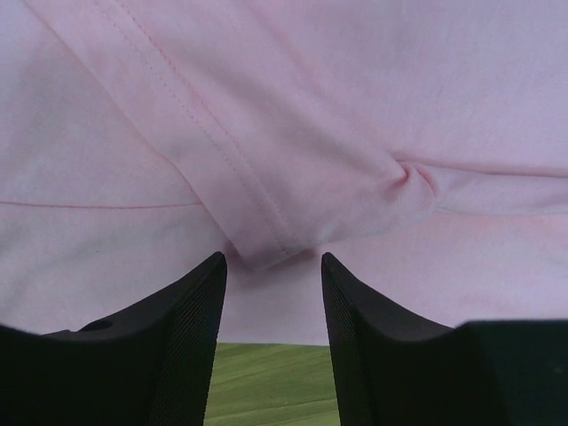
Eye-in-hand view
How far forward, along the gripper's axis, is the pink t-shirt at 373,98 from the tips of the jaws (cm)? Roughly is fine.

about 5cm

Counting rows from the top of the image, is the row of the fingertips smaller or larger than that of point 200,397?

smaller

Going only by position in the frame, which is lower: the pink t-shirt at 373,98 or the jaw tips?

the jaw tips

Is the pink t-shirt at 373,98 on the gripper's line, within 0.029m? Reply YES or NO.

NO

